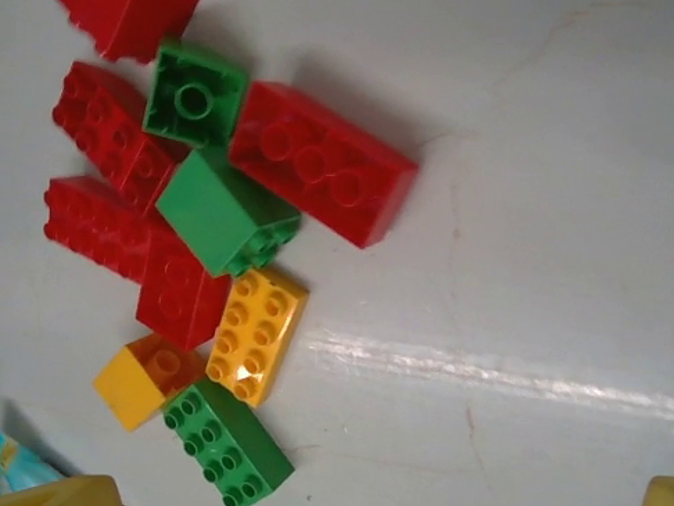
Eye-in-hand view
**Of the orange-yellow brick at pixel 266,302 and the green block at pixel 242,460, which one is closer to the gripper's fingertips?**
orange-yellow brick

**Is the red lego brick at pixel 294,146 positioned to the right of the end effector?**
No.

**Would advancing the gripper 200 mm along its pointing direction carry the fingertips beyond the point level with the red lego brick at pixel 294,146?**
Yes.

